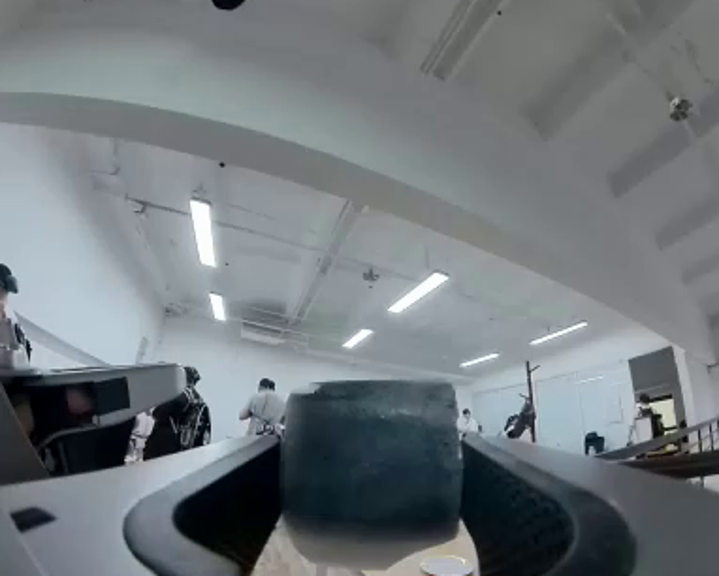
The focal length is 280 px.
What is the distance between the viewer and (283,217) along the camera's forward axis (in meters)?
3.485

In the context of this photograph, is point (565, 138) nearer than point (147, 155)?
Yes

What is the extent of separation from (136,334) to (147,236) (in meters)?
2.215

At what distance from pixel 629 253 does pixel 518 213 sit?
6.551ft

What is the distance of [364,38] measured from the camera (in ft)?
5.604

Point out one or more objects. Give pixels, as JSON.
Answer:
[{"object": "small dark grey block", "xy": [371, 452]}, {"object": "white plate", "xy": [450, 569]}]

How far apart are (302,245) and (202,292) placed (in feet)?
10.194

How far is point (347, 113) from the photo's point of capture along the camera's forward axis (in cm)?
130.1

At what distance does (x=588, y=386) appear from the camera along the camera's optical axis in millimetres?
4643

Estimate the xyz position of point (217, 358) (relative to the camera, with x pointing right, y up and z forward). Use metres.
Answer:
(-3.252, -1.588, 6.047)

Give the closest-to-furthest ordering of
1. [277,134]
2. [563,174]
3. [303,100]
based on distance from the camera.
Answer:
[277,134] < [303,100] < [563,174]

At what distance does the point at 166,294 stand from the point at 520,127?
6.634 metres

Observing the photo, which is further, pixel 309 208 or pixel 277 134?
pixel 309 208

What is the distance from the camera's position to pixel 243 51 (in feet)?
4.090

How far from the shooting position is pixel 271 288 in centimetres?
516.5

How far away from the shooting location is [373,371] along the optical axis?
7.297m

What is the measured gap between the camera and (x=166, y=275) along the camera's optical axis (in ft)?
16.259

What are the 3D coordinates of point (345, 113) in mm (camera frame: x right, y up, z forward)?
(-73, 859, 1295)
